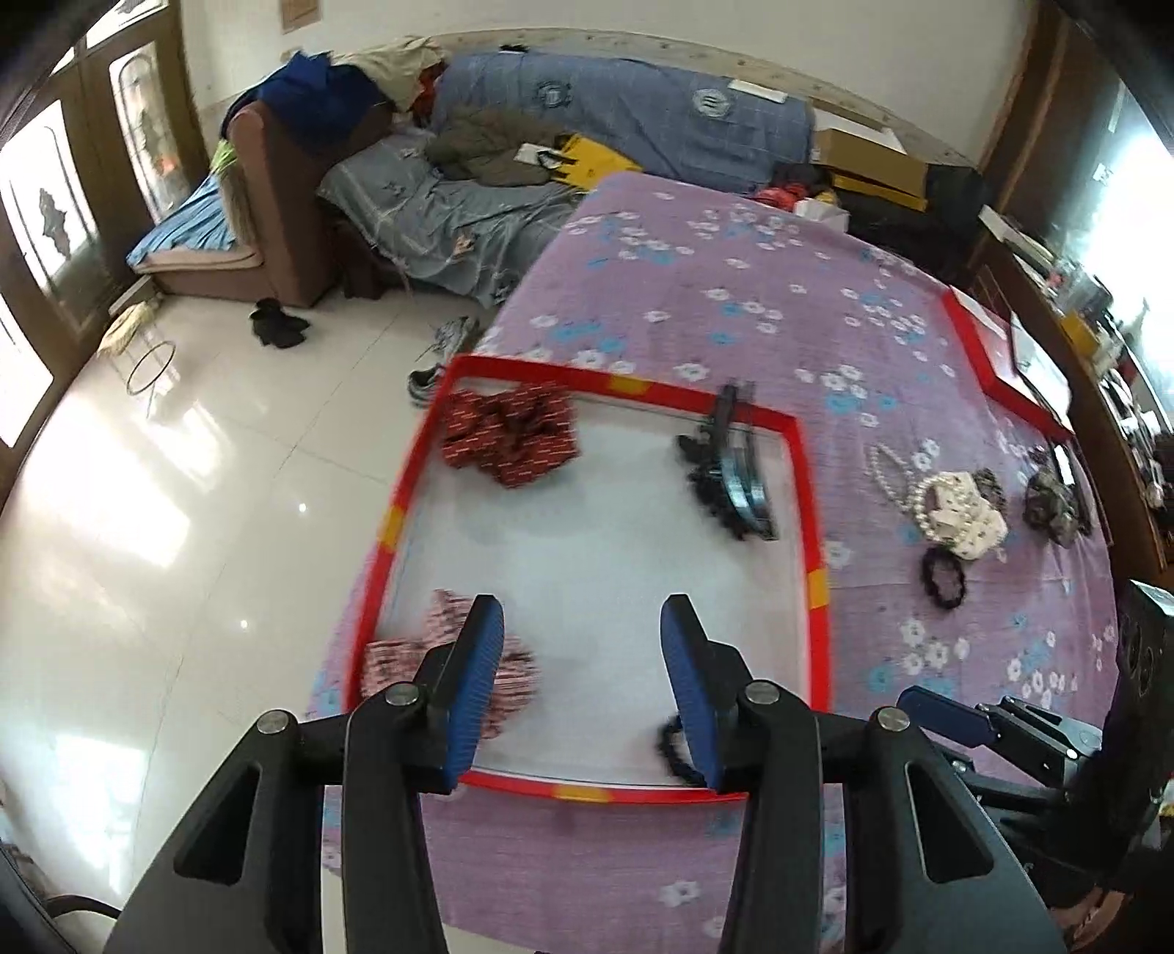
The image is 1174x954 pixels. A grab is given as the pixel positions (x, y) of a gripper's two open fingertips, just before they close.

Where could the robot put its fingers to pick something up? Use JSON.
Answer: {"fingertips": [[674, 462], [776, 462]]}

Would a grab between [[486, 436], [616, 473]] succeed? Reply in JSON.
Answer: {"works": false, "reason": "finger_hits_object"}

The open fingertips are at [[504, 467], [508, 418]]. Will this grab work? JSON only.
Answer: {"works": false, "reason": "too_narrow"}

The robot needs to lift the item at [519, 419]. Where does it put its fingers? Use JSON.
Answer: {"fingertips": [[476, 390], [484, 497]]}

